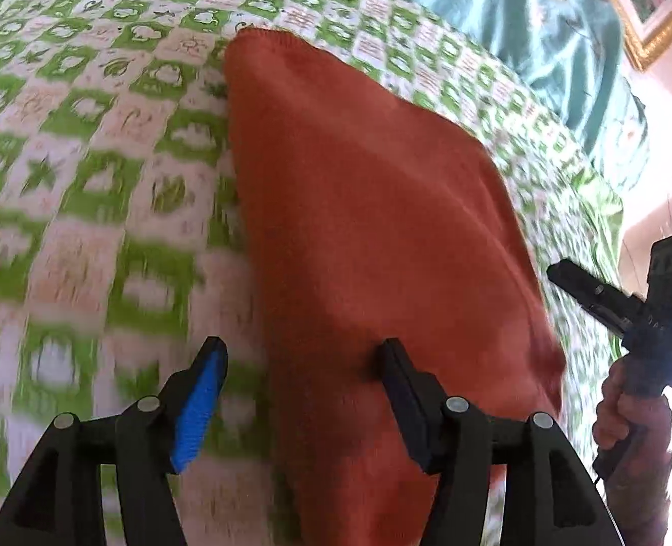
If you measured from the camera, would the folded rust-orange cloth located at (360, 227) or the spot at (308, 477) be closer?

spot at (308, 477)

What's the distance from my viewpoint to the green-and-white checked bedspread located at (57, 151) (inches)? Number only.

4.1

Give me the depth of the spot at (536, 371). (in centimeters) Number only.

19.3

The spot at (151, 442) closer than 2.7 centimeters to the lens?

Nope

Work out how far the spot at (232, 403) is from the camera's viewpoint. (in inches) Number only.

4.7

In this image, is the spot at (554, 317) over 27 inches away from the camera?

Nope

